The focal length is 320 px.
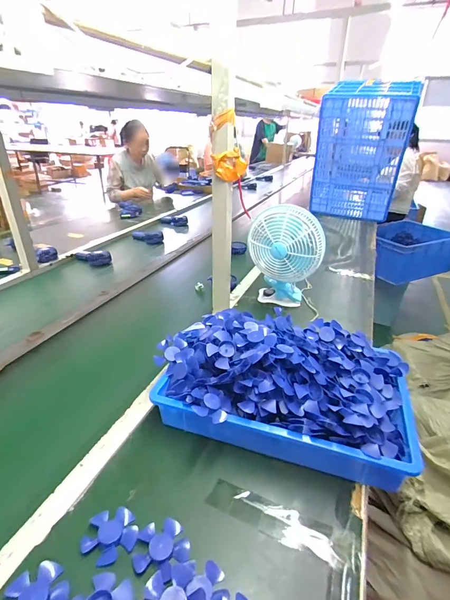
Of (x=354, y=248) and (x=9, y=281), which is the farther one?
(x=354, y=248)

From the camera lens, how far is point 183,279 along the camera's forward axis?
1176 mm

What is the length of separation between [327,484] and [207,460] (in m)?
0.196

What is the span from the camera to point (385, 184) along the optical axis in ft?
5.256

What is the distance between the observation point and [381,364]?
1.933 ft

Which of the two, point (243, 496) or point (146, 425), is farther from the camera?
point (146, 425)

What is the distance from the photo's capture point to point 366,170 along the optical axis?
5.343 ft

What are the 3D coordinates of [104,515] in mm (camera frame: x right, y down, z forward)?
(-172, 308, 464)

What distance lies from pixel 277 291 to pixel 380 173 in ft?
3.539

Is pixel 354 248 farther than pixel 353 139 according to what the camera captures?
No

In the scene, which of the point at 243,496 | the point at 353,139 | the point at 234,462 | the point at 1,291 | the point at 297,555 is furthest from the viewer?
the point at 353,139

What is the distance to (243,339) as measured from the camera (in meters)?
0.598

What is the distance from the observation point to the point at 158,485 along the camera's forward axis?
0.520 m

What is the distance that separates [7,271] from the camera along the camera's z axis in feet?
3.852

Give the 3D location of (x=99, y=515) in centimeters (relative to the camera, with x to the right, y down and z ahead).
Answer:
(-18.0, 30.7, 46.3)

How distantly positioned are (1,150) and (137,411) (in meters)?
0.934

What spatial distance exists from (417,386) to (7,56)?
123.6 cm

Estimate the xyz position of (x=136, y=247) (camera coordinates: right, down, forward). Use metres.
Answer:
(-0.422, -0.247, 1.539)

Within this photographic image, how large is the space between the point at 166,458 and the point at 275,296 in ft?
1.913

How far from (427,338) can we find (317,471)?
1029 mm

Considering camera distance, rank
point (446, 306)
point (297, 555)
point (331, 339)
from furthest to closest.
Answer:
point (446, 306)
point (331, 339)
point (297, 555)

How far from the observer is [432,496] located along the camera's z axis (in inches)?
24.42

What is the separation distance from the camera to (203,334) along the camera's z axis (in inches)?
26.09
